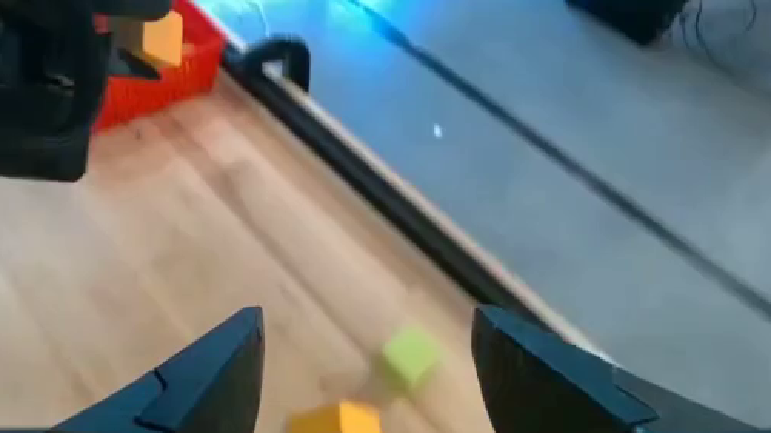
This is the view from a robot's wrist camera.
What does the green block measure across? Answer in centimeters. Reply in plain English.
3.7 cm, roughly.
